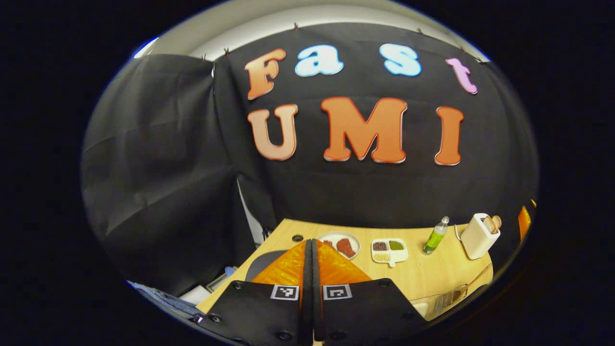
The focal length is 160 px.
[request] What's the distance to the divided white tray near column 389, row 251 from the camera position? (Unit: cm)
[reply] 49.2 cm
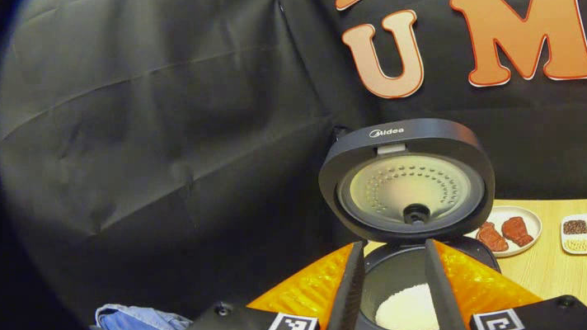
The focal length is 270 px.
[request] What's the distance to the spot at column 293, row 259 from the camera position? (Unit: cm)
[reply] 104.4 cm
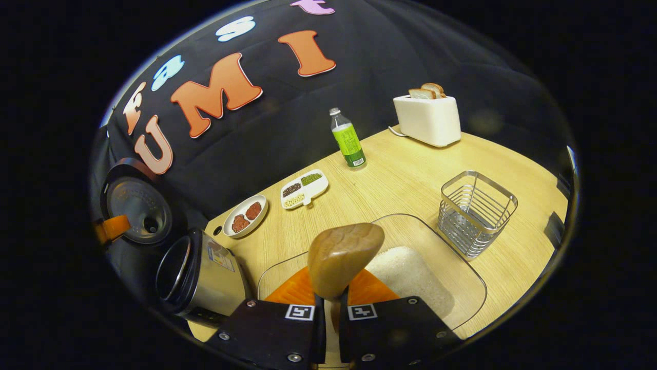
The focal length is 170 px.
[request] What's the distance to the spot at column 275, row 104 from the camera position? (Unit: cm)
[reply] 53.0 cm
